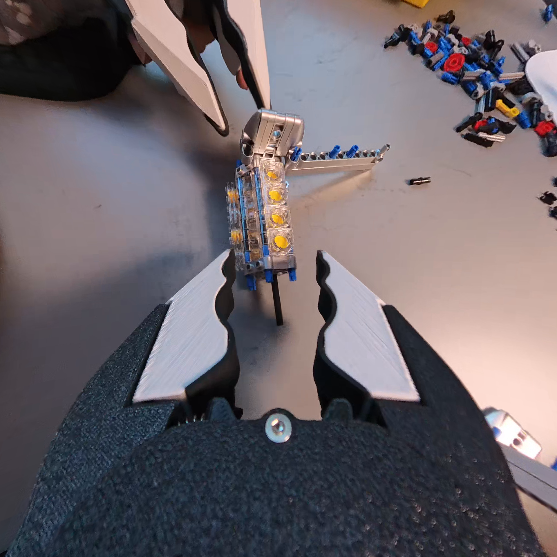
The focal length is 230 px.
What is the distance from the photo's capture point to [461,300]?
17.7 cm

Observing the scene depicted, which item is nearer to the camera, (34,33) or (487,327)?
(487,327)

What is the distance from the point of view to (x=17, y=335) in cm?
16.9

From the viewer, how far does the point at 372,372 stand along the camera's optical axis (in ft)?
0.223

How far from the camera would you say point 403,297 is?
0.178 metres

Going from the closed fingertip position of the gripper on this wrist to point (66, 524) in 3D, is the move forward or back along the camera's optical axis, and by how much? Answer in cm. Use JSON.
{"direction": "back", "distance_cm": 11.3}

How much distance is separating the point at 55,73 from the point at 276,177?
23.2 centimetres

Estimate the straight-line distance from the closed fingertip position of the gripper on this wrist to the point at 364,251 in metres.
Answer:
0.077

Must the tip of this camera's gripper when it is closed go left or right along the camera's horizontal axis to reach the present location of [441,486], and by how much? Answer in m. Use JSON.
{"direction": "right", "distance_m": 0.030}

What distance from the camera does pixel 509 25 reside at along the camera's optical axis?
0.809 feet

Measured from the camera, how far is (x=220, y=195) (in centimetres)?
19.8

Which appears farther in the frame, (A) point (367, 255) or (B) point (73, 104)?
(B) point (73, 104)

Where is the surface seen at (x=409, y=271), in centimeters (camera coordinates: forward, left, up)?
(18.3, -10.3, 0.5)

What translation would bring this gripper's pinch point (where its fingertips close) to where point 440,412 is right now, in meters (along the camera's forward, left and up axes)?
(-0.094, -0.041, -0.048)

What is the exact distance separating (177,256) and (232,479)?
16.7cm

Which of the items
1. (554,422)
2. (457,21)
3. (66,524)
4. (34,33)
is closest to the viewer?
(66,524)

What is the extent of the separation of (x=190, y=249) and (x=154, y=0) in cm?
13.8

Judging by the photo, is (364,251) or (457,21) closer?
(364,251)

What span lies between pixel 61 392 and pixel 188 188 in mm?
175

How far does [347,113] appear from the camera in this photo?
0.219 metres

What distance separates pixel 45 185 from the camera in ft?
0.652

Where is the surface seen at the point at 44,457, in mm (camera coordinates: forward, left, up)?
(147, 147, -113)

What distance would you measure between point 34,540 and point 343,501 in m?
0.054

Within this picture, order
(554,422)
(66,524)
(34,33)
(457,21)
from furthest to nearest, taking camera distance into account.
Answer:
(457,21), (34,33), (554,422), (66,524)

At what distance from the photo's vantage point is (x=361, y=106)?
0.725ft

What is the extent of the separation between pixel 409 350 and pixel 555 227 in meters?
0.229

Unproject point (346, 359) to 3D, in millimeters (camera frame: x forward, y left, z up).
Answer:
(72, -21, -25)
